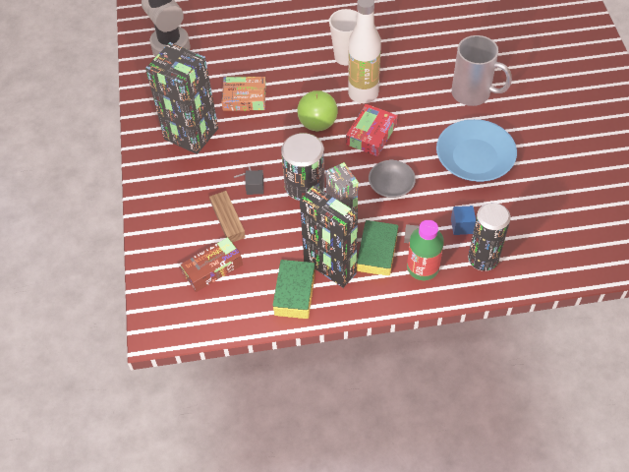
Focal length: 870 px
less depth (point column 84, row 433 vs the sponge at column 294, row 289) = The sponge at column 294, row 289.
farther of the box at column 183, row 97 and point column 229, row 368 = Point column 229, row 368.
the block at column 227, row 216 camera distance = 5.1 feet.
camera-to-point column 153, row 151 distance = 5.4 feet.
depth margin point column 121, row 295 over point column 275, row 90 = 1.6 feet.
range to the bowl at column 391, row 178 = 5.3 feet.
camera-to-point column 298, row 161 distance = 4.9 feet.
